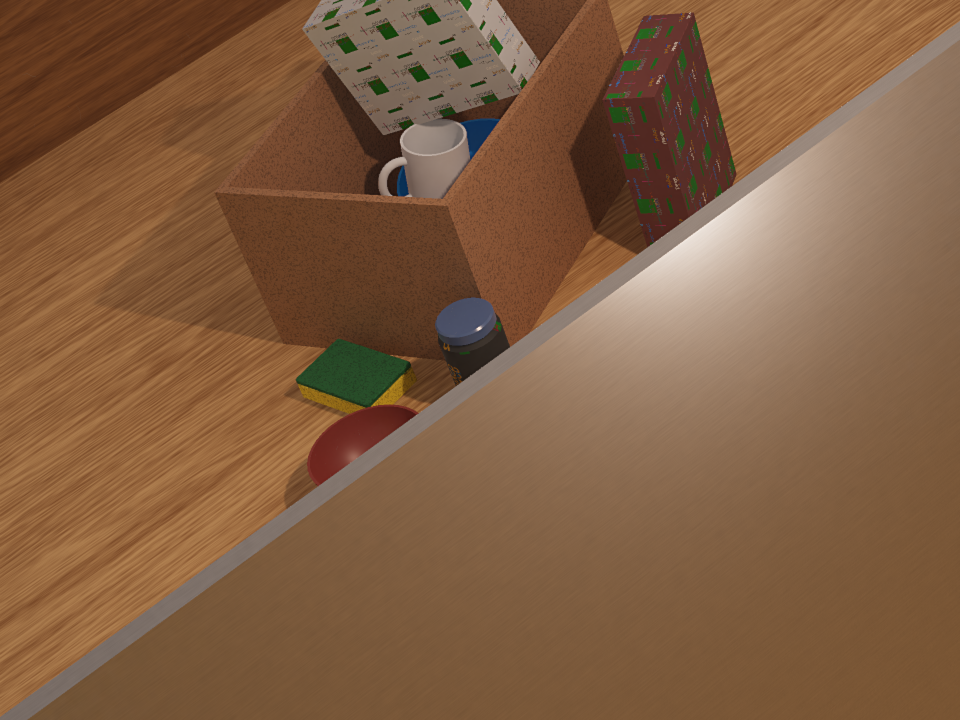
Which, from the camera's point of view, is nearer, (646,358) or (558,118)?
(646,358)

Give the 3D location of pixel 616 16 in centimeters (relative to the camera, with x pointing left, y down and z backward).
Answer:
(-18.0, -45.2, -274.7)

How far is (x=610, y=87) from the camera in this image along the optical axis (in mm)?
2195

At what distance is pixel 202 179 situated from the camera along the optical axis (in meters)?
2.740

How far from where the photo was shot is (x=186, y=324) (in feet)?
8.177

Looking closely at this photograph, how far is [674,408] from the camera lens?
68.35 inches

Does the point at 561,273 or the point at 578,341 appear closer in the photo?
the point at 578,341

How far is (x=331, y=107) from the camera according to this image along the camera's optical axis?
7.959ft

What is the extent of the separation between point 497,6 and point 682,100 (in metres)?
0.231

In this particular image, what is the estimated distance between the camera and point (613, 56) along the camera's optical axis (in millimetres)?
2395

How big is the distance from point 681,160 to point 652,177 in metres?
0.036

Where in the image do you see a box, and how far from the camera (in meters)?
[668,124], 2.196 meters

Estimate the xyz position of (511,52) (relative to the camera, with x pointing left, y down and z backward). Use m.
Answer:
(-0.035, -0.337, -2.288)

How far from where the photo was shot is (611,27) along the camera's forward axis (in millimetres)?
2385

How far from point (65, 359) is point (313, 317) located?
0.357m

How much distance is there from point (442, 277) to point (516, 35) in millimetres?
300

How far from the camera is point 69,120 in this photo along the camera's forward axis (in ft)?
9.579

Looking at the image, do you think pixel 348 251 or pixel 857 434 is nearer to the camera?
pixel 857 434
